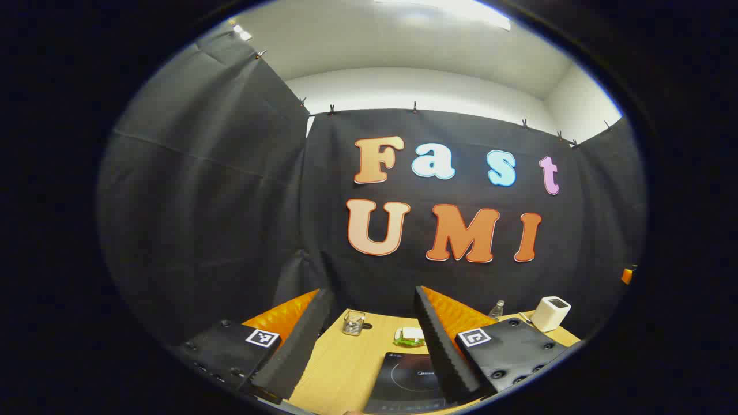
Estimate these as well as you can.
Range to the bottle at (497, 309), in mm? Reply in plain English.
Relative to the camera, the bottle at (497, 309) sits at a depth of 501 millimeters.
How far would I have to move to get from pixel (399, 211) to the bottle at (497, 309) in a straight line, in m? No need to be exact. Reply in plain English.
distance from pixel (399, 211) to the bottle at (497, 309) is roughly 0.70 meters
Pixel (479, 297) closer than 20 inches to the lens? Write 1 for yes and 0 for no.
0
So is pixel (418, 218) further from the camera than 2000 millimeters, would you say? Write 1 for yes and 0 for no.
0
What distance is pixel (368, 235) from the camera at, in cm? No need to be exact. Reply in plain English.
The depth of pixel (368, 235) is 94 centimeters.
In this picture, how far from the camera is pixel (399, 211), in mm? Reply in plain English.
The distance between the lens and pixel (399, 211) is 904 millimeters.
